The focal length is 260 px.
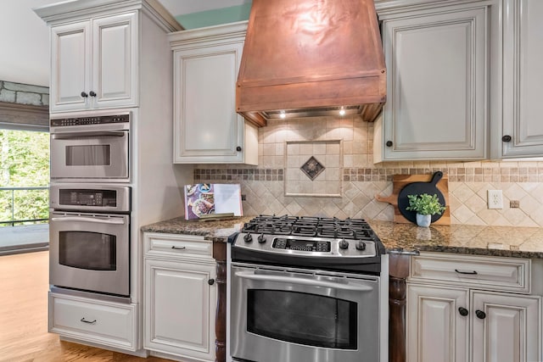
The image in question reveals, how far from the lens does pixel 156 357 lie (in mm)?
1860

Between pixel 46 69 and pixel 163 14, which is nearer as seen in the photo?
pixel 163 14

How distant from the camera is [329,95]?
1538mm

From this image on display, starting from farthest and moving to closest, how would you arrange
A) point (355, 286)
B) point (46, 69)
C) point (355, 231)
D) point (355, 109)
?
point (46, 69)
point (355, 109)
point (355, 231)
point (355, 286)

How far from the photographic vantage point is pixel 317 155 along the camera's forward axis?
7.23ft

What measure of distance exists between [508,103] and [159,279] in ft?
7.84

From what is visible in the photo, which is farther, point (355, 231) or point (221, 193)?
point (221, 193)

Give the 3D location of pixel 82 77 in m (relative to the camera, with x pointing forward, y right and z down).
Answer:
(1.93, -1.38, -0.76)

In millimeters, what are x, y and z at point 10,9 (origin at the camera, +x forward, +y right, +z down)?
(2391, -2358, -1549)

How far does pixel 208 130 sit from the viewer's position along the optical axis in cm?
206

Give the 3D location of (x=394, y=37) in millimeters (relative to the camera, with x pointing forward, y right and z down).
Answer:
(1701, 794, -922)

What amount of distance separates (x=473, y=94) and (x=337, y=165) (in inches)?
38.2

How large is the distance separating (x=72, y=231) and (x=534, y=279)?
2.75m

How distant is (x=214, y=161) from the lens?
2059 mm

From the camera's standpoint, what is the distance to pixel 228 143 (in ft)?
6.63

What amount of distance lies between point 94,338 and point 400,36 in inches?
115

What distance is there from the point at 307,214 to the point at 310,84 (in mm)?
1072

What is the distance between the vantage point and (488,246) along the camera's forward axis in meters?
1.32

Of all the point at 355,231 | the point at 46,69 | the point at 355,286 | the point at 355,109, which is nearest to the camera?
the point at 355,286

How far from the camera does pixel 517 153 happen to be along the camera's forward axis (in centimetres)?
148

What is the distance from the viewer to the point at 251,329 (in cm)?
152

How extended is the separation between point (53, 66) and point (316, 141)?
82.0 inches

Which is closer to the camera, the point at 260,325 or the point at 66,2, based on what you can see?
the point at 260,325
